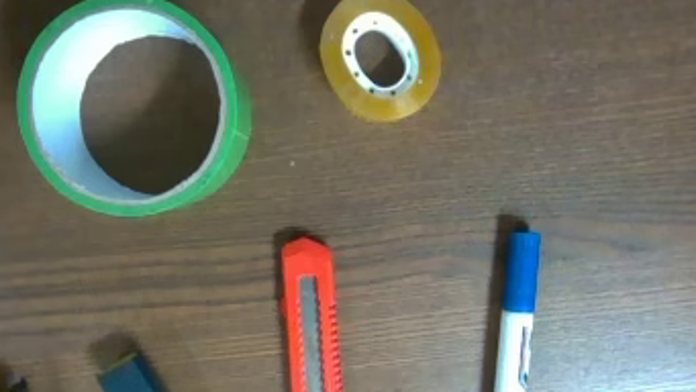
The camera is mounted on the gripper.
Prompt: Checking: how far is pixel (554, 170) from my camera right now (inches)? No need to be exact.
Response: 13 in

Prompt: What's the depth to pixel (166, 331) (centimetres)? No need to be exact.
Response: 32 cm

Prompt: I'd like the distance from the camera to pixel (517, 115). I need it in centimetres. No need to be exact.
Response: 32 cm

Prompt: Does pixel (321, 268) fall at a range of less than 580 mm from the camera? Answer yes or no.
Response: yes

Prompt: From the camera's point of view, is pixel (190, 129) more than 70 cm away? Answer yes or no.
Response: no

